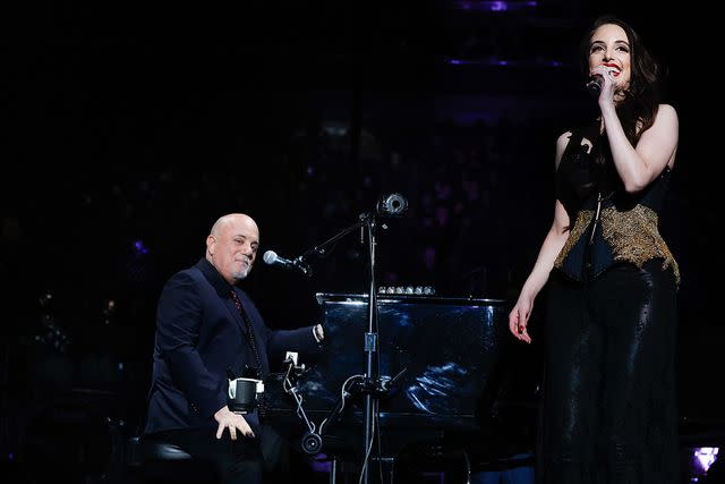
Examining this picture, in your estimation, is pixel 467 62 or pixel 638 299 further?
pixel 467 62

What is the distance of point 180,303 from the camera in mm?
7535

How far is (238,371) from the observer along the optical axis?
771cm

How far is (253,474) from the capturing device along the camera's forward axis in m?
7.11

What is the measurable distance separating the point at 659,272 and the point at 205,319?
3669mm

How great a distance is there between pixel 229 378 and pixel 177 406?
50cm

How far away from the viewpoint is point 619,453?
4160mm

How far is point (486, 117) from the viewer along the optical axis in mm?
18781

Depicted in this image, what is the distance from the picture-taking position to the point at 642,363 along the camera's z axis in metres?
4.16

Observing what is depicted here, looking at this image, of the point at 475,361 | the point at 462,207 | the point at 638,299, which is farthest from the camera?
the point at 462,207

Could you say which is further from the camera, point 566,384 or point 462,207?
point 462,207

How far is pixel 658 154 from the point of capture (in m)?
4.44

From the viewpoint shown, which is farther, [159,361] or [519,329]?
[159,361]

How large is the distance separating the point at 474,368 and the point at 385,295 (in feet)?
1.46

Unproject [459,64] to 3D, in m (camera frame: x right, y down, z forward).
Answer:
(0.82, -1.51, 14.12)

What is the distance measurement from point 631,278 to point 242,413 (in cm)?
314

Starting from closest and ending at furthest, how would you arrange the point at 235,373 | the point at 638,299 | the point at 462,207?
the point at 638,299 → the point at 235,373 → the point at 462,207

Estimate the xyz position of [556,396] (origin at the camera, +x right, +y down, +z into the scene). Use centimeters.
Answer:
(51, 40, 436)

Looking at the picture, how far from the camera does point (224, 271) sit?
834 cm

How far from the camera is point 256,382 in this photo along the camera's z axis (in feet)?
22.4

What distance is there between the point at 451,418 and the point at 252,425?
4.49 ft

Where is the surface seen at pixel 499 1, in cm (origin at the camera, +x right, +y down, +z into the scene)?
(119, -210, 1450)

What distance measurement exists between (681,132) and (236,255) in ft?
16.9
